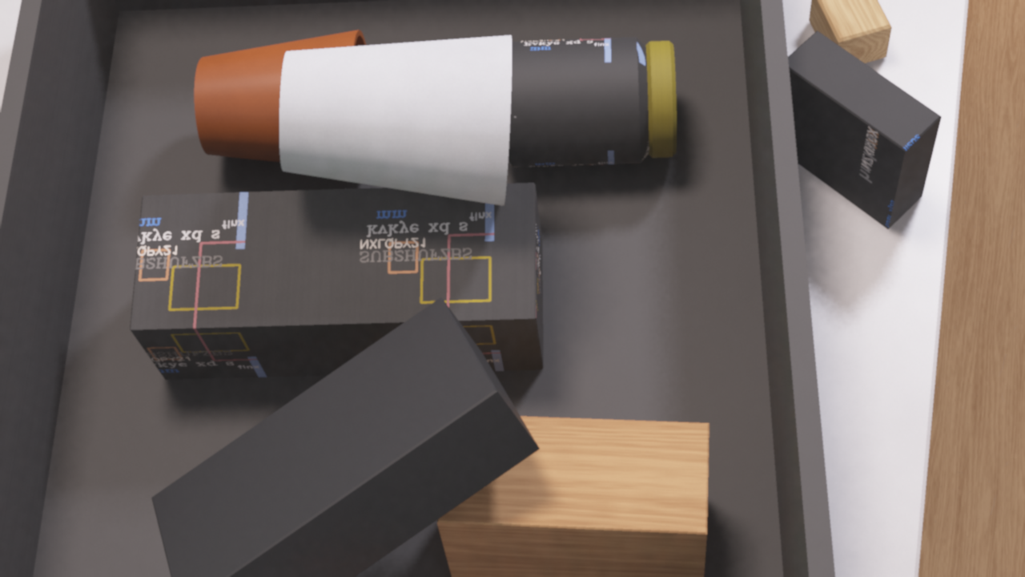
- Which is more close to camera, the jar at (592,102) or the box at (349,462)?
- It's the box.
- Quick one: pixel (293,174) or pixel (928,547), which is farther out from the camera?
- Pixel (928,547) is the more distant one.
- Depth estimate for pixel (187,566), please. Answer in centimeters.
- 76.9cm, roughly.
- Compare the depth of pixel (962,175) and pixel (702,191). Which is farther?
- My answer is pixel (962,175).
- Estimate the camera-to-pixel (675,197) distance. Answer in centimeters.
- That's 97.6cm.
